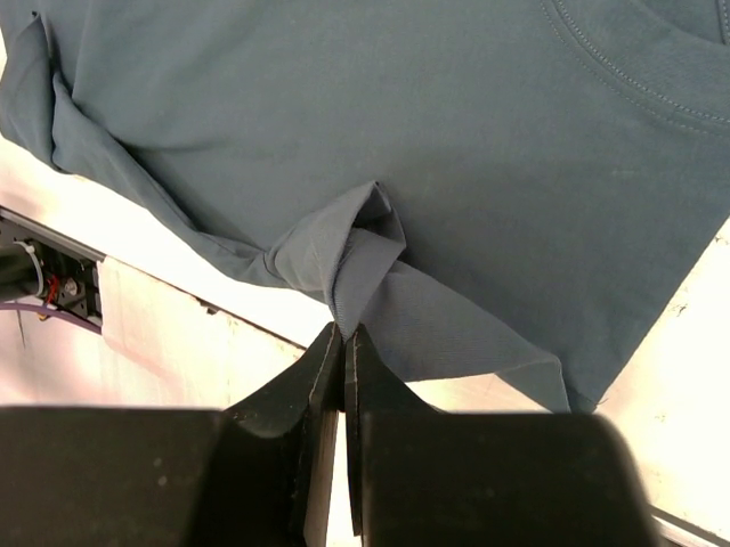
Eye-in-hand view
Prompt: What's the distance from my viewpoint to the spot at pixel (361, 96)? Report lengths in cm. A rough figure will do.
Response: Looks like 25 cm.

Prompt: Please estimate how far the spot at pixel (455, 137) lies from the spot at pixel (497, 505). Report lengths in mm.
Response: It's about 226 mm.

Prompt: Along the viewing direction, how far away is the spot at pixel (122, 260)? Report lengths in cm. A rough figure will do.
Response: About 44 cm.

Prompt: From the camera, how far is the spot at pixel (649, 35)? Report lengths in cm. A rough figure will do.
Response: Approximately 18 cm.

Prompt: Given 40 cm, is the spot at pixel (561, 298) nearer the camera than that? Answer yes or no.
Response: yes

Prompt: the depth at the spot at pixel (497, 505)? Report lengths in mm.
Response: The spot at pixel (497, 505) sits about 29 mm away.

